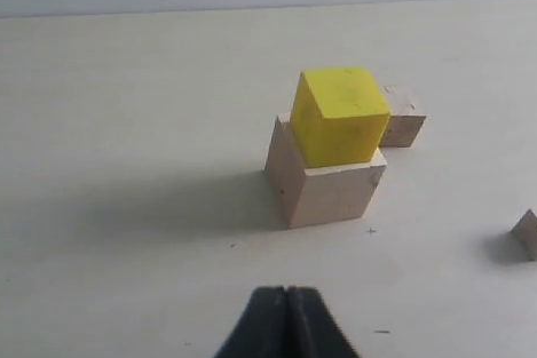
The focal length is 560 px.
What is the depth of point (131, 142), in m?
0.57
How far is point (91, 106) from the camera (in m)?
0.59
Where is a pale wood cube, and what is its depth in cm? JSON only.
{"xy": [324, 193], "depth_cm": 50.5}
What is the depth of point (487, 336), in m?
0.50
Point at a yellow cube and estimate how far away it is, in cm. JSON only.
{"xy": [339, 118], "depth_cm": 44.1}
